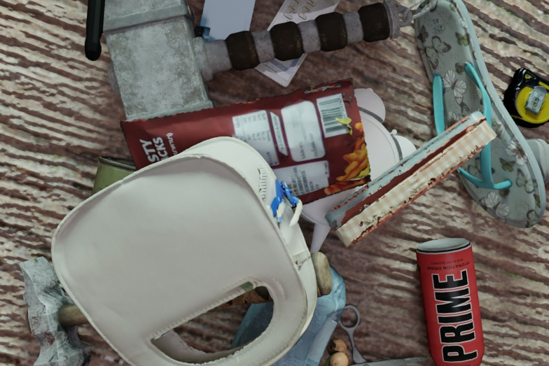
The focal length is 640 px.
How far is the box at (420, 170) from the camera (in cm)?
62.2
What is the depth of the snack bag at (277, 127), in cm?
58.8
